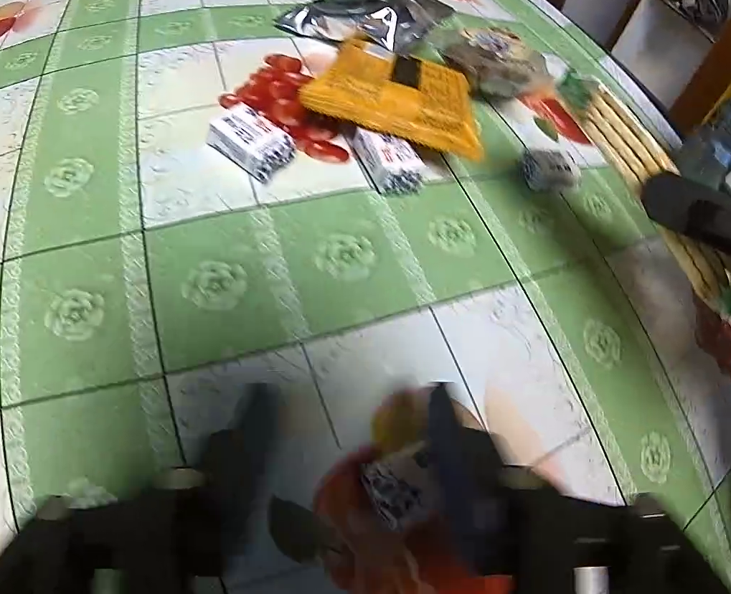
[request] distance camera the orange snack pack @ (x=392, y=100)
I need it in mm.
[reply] The orange snack pack @ (x=392, y=100) sits about 173mm away.
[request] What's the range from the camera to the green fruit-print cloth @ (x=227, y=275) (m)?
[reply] I'd estimate 0.149m.
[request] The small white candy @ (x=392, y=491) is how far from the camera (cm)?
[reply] Approximately 12.3cm.
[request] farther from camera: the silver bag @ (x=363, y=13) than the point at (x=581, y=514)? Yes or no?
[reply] Yes.
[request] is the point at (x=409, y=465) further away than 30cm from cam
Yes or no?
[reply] No.
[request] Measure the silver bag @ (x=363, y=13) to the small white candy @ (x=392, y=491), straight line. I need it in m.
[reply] My estimate is 0.241m.
